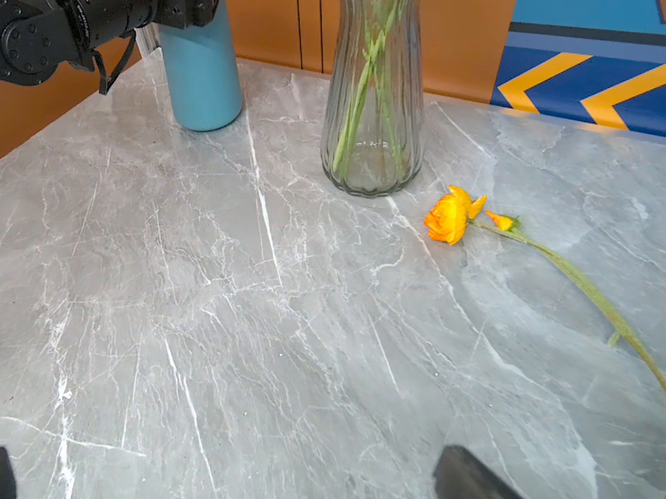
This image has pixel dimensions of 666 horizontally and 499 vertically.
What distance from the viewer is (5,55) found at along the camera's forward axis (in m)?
0.261

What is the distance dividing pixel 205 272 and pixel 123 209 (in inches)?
5.91

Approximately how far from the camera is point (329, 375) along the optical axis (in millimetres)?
344

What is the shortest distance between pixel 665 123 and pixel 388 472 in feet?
1.509

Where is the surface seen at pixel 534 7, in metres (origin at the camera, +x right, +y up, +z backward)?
(0.205, 0.243, -0.510)

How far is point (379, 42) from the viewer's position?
364 mm

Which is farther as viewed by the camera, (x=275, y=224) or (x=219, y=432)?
(x=275, y=224)

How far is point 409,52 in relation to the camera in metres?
0.379

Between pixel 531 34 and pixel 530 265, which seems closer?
pixel 530 265

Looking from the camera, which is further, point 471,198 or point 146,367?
point 471,198

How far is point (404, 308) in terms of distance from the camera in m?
0.384

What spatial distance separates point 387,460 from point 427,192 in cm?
25.5

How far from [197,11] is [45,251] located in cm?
29.9

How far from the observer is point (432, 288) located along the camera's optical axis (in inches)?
15.62

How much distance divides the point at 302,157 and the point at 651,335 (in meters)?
0.333

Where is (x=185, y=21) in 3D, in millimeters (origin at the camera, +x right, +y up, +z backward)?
(-146, 215, -395)

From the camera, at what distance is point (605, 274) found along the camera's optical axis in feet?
1.333

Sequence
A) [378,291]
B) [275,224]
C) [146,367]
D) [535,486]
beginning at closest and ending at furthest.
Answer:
1. [535,486]
2. [146,367]
3. [378,291]
4. [275,224]

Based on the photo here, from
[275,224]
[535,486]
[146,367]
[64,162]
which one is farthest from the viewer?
[64,162]

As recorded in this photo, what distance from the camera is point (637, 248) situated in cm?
42.4

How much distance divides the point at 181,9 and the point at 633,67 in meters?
0.461

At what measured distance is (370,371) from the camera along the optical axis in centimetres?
34.7

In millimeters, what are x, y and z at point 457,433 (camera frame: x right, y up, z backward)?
(77, -114, -323)
